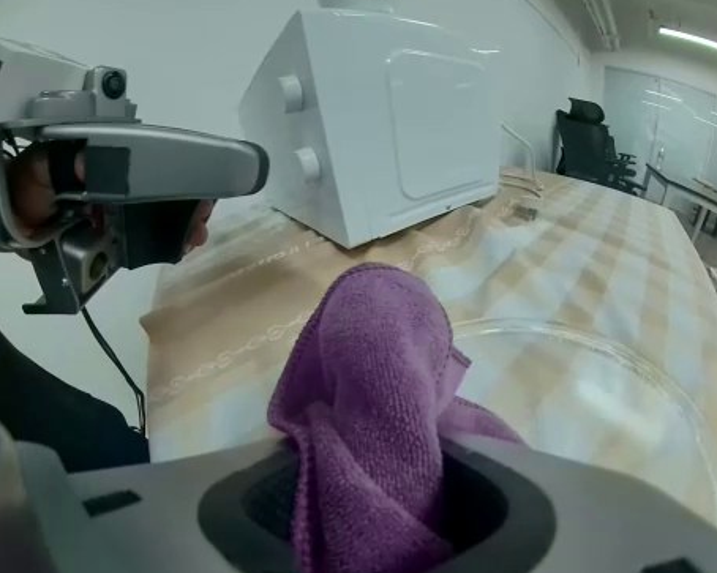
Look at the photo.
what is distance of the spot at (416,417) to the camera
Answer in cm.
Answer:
6.3
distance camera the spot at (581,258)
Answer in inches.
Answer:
8.3
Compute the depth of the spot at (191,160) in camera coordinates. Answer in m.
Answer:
0.082
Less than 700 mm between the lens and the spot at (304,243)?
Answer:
Yes
